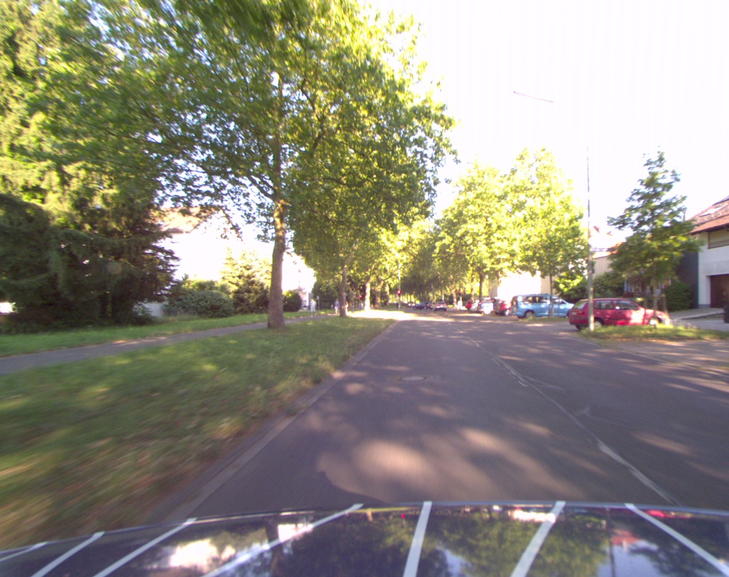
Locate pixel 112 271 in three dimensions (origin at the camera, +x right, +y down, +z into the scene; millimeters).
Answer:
(-12825, -788, 23210)

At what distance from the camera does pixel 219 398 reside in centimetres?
647

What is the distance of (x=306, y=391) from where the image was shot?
7.26 m

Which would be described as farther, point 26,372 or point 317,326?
point 317,326

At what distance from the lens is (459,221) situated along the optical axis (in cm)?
3691

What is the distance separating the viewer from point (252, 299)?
53.0 meters

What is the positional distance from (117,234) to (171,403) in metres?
24.7

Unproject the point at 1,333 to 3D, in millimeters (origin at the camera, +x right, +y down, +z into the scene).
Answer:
(-17654, 2340, 22904)

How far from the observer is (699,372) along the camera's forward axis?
692 cm

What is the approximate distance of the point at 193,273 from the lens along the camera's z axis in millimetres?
51184

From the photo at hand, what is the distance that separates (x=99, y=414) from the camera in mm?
5814

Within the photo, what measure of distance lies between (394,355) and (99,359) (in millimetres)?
7979

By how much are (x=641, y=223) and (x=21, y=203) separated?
93.4 feet

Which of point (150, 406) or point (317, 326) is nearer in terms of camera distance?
point (150, 406)

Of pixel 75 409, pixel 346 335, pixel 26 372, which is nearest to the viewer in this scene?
pixel 75 409

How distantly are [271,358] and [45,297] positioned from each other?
20.8 meters

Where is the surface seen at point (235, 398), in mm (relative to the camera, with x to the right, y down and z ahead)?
(-1887, 1699, 6360)

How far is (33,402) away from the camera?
6.53 meters

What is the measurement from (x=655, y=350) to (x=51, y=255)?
27190 mm

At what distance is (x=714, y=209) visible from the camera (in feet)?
90.7

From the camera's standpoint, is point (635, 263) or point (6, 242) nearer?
point (635, 263)

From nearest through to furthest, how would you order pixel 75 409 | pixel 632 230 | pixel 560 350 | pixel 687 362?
pixel 75 409, pixel 687 362, pixel 560 350, pixel 632 230

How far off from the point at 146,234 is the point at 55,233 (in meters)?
8.07
